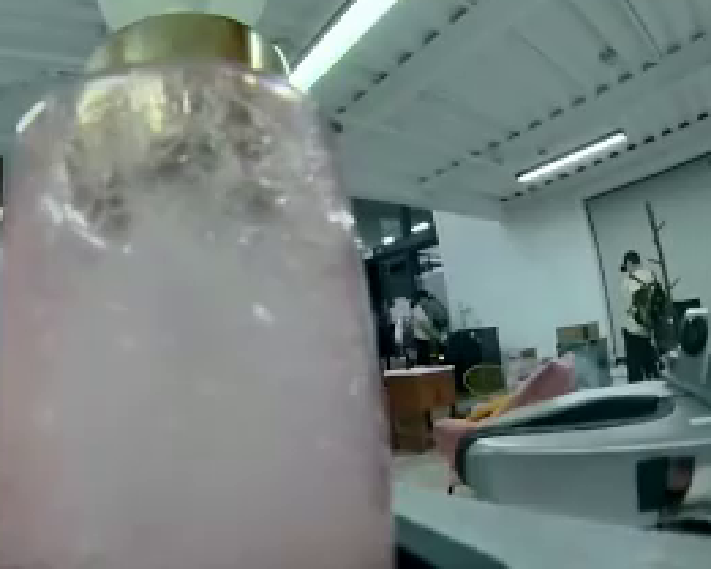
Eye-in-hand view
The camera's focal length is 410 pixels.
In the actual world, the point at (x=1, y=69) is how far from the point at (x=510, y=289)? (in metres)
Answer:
My estimate is 6.1 m.
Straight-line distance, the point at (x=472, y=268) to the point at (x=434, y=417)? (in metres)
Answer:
Close to 2.7 m.
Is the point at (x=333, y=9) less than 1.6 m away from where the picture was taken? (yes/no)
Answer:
No.
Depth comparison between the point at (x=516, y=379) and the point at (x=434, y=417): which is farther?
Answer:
The point at (x=516, y=379) is further away.
